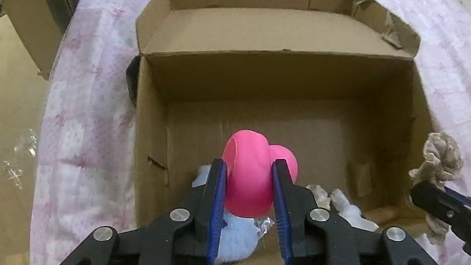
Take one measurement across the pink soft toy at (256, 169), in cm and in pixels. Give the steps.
Real size ≈ 4.0 cm
Edge pixels: (232, 214), (270, 145)
Size in pixels = sqrt((270 - 232)^2 + (214 - 145)^2) = 79 px
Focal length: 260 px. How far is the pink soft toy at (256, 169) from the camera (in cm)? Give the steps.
Depth = focal length * real size / size in pixels = 260 * 4.0 / 79 = 13.2 cm
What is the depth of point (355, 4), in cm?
36.4
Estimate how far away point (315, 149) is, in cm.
29.6
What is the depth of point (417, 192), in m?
0.143
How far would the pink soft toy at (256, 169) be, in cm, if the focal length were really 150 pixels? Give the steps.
Depth = focal length * real size / size in pixels = 150 * 4.0 / 79 = 7.6 cm
